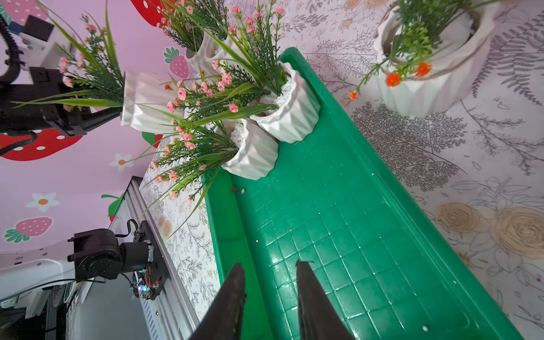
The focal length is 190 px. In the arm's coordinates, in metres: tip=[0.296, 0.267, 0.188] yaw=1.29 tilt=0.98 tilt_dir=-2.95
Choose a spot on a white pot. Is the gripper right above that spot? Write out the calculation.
White pot: pixel (289, 124)
Spot straight below the gripper: (350, 258)
Gap right in the image ≈ -0.046 m
Gap up in the image ≈ 0.162 m
Image right, in the arm's axes = (cos(yaw), sin(yaw)) = (cos(1.29), sin(1.29)) = (0.277, 0.961)
Image up, in the arm's axes = (-sin(yaw), cos(yaw)) = (-0.961, 0.277)
Move = gap right × image right + gap up × image up = -0.046 × (0.277, 0.961) + 0.162 × (-0.961, 0.277) = (-0.168, 0.001) m
Goal = tip + move = (0.296, 0.267) + (-0.168, 0.001) = (0.128, 0.268) m
Distance to move = √((-0.168)² + 0.001²) = 0.168 m
Lined up (within 0.02 m)? 0.168 ≥ 0.02, so no
